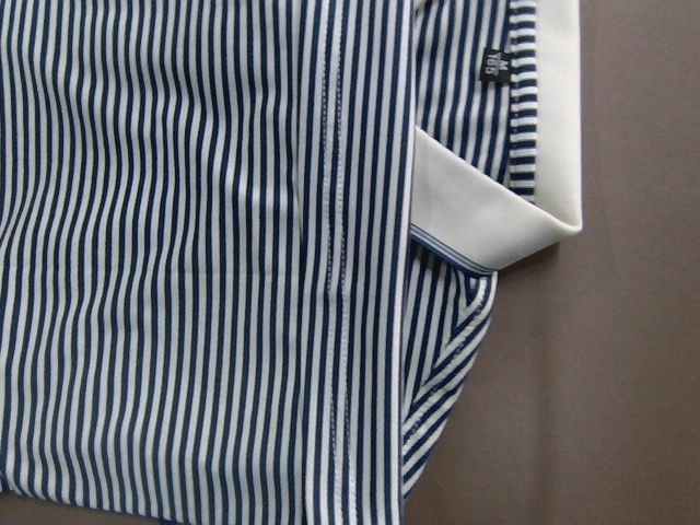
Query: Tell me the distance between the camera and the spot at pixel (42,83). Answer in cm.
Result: 24.2 centimetres from the camera.
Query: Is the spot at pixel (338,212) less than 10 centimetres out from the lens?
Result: No.
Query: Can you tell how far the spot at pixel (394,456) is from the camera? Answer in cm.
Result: Around 21.5 centimetres.
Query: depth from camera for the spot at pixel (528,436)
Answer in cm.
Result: Estimated at 22.4 centimetres.
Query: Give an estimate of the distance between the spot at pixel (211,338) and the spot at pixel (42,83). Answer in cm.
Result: Just about 14.7 centimetres.
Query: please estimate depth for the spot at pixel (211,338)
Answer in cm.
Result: The depth is 23.4 centimetres.
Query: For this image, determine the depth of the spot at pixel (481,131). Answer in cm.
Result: It's about 22.4 centimetres away.
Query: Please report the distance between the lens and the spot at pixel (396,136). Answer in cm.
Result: Looks like 21.6 centimetres.
